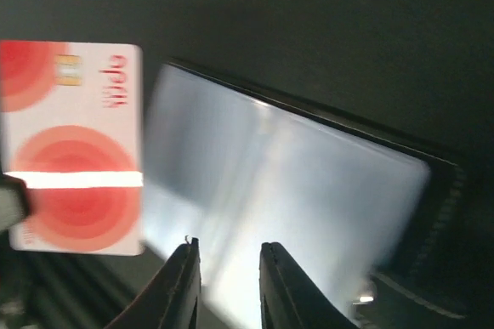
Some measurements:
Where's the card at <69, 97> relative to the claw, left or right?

Left.

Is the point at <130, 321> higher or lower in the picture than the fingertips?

Lower.

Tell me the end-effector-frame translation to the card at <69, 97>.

Left: 6.0 cm, up: 3.3 cm, forward: 4.7 cm.

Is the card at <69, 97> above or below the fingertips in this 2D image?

Above.

